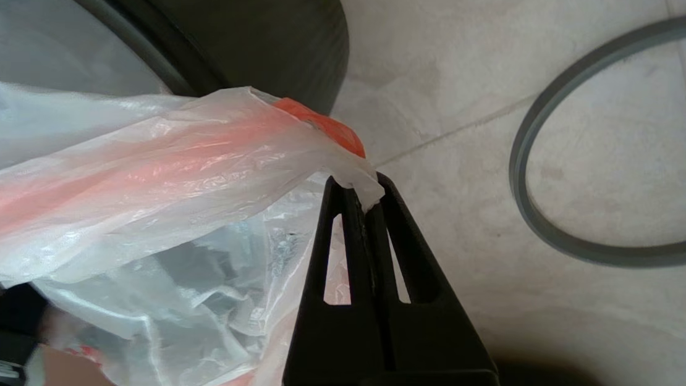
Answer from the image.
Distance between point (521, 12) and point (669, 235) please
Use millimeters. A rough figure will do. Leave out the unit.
292
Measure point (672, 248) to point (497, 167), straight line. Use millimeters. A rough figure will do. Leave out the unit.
214
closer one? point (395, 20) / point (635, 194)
point (395, 20)
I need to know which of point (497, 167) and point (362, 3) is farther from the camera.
point (497, 167)
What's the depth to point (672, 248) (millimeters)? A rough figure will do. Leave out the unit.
419
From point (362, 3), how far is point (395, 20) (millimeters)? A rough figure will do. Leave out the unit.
29
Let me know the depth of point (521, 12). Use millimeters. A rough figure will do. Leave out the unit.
300
